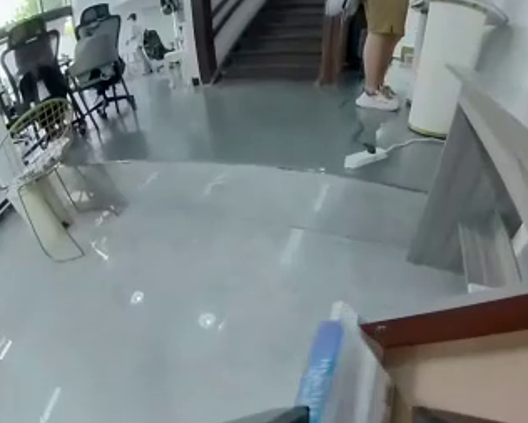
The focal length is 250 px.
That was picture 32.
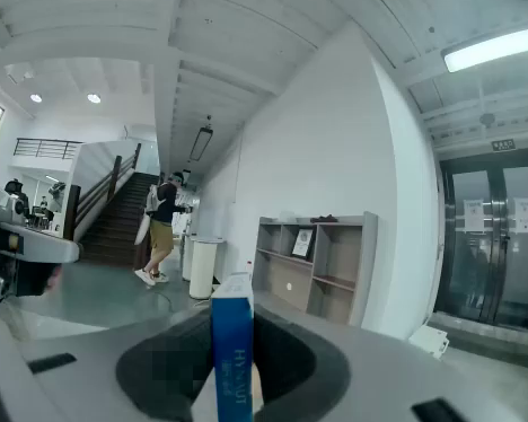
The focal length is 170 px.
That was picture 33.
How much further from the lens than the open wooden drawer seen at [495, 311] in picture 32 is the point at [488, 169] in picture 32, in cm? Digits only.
41.7
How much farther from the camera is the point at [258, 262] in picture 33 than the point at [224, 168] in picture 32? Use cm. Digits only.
20.5
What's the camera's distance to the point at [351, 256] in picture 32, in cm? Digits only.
94.0
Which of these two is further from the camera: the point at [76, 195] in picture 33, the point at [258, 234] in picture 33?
point at [76, 195] in picture 33
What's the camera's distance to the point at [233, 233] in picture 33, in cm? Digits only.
214.3
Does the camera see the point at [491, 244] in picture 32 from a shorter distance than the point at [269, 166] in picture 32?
Yes.
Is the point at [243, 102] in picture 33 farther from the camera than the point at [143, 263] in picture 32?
Yes.
